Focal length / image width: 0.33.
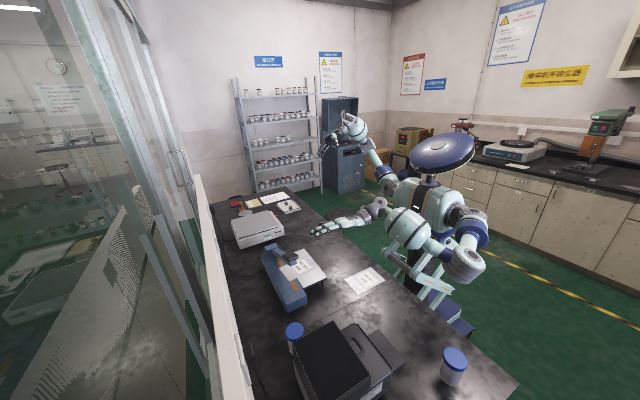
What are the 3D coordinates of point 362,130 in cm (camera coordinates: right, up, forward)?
(24.0, 39.2, 127.9)

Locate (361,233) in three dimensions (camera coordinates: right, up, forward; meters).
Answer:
(0.507, -0.410, 2.775)

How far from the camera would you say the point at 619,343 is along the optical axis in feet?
4.864

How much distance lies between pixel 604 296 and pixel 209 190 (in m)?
4.282

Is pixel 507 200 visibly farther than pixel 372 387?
Yes

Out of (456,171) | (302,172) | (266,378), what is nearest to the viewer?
(266,378)

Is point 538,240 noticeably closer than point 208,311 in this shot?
No

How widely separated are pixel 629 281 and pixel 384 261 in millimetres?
1829

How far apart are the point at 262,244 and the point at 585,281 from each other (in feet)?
8.932

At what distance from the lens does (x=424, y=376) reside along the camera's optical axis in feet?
2.167

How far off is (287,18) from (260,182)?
226.5 centimetres

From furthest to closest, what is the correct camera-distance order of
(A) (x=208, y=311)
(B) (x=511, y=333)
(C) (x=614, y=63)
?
(C) (x=614, y=63)
(B) (x=511, y=333)
(A) (x=208, y=311)

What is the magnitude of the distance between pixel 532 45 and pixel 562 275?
2.330 meters

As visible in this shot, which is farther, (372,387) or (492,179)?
(492,179)

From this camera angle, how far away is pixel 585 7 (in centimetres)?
203.8

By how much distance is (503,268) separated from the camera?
6.994 ft

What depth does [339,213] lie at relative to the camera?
210.5cm

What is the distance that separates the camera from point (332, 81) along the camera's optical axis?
366.6 centimetres

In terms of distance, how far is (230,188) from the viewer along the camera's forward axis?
3.483 meters

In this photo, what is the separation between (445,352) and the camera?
634 millimetres

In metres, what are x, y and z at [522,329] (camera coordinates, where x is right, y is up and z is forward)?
(1.427, -0.913, 1.599)

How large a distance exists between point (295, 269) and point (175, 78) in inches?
115.88

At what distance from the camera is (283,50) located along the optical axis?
3169 mm
